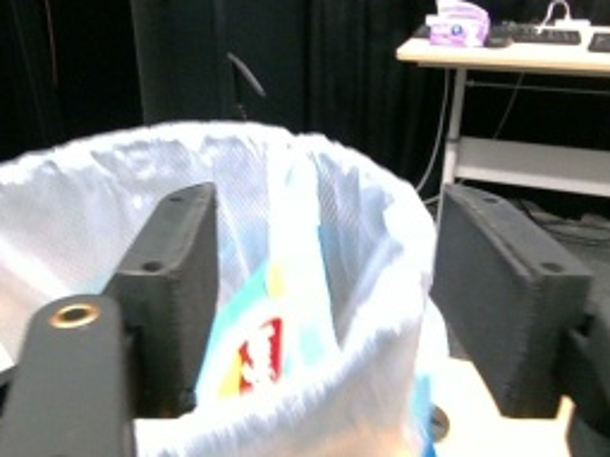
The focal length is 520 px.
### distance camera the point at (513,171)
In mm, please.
1817 millimetres

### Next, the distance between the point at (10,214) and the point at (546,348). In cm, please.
26.4 centimetres

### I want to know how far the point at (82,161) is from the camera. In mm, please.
286 millimetres

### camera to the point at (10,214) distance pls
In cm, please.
26.2 centimetres

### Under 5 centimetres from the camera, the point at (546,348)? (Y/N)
N

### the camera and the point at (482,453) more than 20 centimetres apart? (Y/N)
Y

